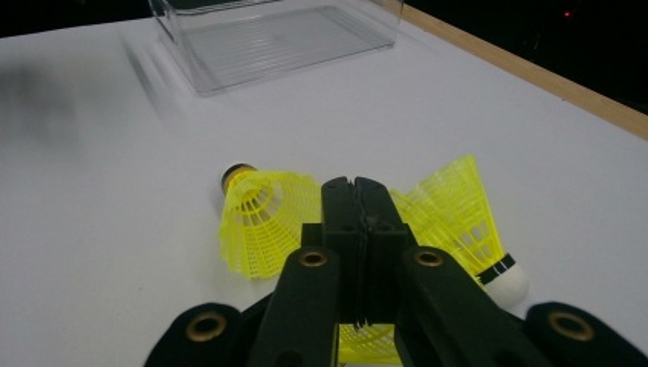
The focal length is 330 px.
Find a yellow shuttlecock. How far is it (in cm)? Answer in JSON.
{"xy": [272, 198], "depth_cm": 21.6}
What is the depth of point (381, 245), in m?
0.079
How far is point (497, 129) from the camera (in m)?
0.307
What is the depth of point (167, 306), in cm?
17.7
